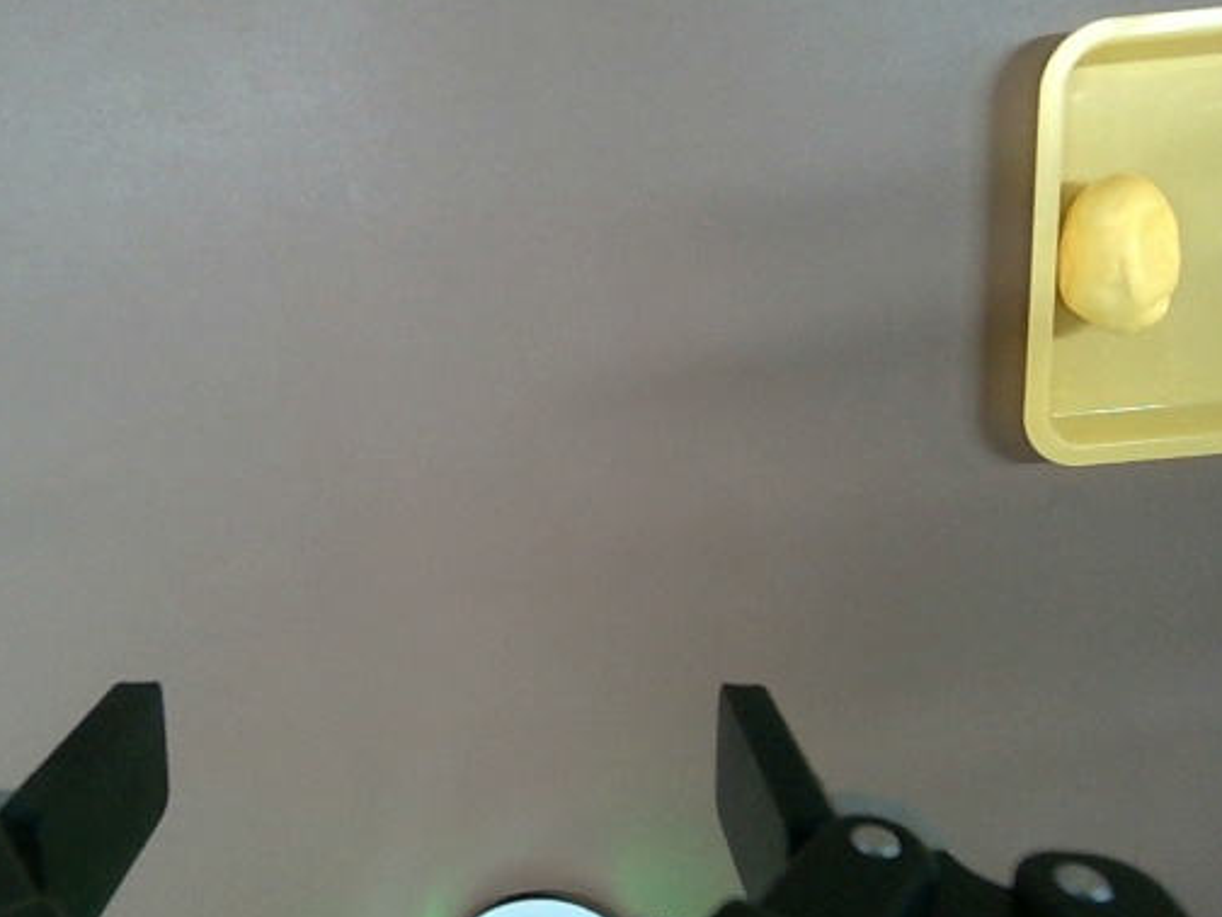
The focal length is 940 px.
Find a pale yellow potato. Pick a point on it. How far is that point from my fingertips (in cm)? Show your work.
Where the fingertips would meet: at (443, 746), depth ≈ 16.4 cm
Pale yellow potato: at (1121, 224), depth ≈ 52.2 cm
Ahead = object depth − fingertip depth = 52.2 − 16.4 = 35.8 cm
Right of the fingertips ≈ 35.8 cm
Down from the fingertips ≈ -15.6 cm
Distance = √(ahead² + right² + down²) = √(35.8² + 35.8² + (-15.6)²) = 53.0 cm
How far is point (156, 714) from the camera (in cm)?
14.8
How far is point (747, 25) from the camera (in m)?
0.540
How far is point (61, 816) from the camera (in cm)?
11.7
